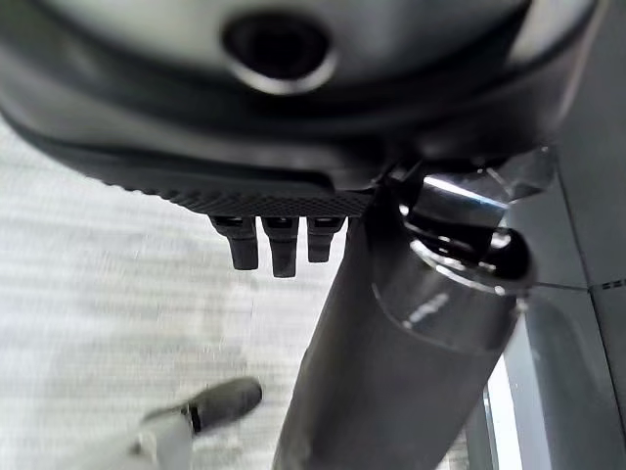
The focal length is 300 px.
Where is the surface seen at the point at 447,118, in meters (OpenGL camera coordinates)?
(0.020, 0.021, -0.049)

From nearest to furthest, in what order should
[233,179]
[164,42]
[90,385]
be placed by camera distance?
[164,42], [233,179], [90,385]

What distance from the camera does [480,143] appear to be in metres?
0.052

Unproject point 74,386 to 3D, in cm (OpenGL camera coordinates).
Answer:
(-40.9, -22.7, -47.5)

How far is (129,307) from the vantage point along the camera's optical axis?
1.731ft

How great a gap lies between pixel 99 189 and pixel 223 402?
45.4 cm

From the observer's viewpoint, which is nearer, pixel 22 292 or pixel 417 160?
pixel 417 160

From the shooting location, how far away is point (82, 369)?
48.5 cm

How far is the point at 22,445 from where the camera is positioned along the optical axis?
43.4cm

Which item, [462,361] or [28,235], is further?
[28,235]

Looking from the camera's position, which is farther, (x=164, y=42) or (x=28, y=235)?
(x=28, y=235)

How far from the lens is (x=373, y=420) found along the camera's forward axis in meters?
0.075

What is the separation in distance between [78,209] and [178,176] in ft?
2.107

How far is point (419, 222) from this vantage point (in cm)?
6.2

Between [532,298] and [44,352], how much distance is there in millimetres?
901

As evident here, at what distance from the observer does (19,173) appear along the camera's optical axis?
527 mm

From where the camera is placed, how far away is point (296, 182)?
0.205 feet

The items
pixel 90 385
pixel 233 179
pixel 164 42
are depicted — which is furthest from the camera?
pixel 90 385

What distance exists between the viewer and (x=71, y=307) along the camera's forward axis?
502mm

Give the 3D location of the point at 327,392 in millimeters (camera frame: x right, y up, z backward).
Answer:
(0, -39, -79)

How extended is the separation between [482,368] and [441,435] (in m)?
0.022

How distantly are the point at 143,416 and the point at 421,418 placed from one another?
59.1 centimetres

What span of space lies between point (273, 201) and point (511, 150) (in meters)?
0.054
